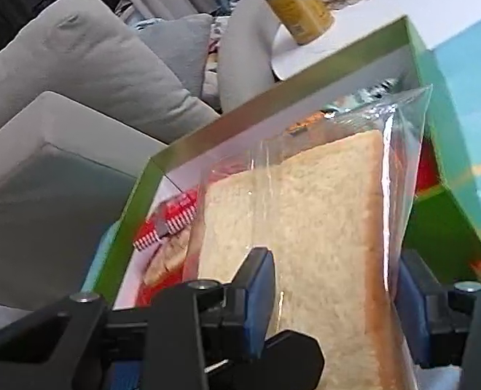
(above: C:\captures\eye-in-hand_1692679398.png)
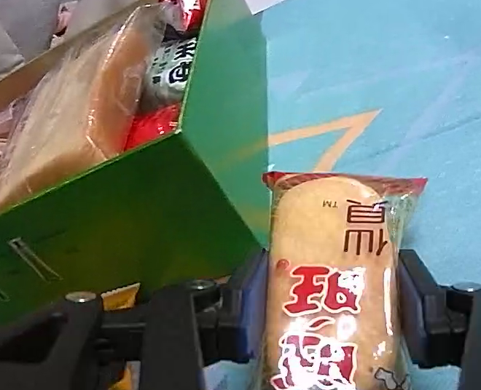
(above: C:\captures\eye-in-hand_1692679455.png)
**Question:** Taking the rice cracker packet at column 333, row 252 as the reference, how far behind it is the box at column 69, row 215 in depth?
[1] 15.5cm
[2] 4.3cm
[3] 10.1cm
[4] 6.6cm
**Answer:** 4

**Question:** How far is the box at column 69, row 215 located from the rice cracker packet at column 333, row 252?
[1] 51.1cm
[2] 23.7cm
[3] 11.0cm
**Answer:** 3

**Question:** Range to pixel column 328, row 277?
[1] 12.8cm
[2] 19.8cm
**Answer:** 1

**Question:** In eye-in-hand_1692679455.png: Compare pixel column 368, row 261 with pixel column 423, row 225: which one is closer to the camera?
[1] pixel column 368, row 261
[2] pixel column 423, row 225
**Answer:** 1

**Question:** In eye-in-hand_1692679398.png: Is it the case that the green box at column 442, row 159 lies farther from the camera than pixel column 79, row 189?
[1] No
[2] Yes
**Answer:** 1

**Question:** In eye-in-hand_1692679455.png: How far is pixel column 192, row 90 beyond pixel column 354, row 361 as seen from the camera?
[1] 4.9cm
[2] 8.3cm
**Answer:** 2

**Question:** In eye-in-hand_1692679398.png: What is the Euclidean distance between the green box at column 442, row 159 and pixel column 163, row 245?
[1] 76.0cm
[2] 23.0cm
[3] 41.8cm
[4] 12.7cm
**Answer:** 2

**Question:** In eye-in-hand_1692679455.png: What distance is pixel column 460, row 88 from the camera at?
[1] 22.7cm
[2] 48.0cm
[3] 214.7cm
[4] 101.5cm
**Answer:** 1

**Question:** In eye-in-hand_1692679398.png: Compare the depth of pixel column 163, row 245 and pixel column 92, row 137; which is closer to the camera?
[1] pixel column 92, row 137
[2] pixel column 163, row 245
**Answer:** 2

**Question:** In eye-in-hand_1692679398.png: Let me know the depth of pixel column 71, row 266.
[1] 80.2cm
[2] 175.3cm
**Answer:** 1

